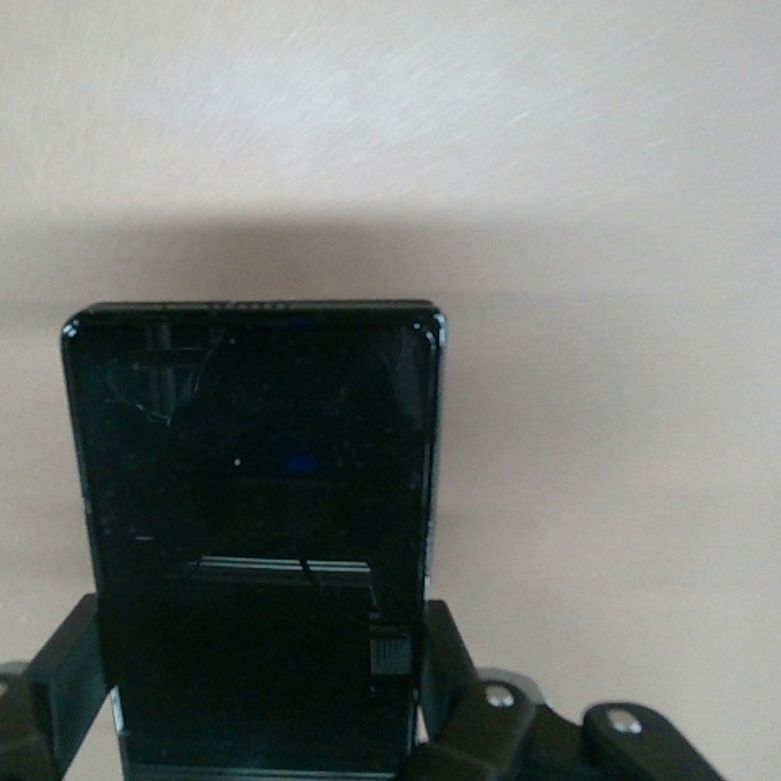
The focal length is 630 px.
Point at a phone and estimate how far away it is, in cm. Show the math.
Location: (259, 438)
Edges: (90, 540), (428, 540)
Size in pixels = 428 − 90 = 338 px
Actual size ≈ 6.8 cm
Distance from the camera = focal length × actual size ÷ size in pixels = 630 × 6.8 ÷ 338 = 12.7 cm
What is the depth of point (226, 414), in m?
0.117
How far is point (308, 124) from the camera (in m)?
0.162
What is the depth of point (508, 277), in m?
0.172
